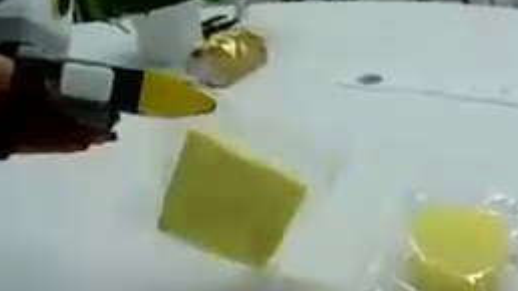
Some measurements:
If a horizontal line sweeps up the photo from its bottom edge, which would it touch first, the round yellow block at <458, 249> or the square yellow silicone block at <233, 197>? The round yellow block.
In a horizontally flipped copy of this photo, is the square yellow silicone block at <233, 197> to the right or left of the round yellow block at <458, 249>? Right.
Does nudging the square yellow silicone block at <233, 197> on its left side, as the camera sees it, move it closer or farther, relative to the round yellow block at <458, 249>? Closer.
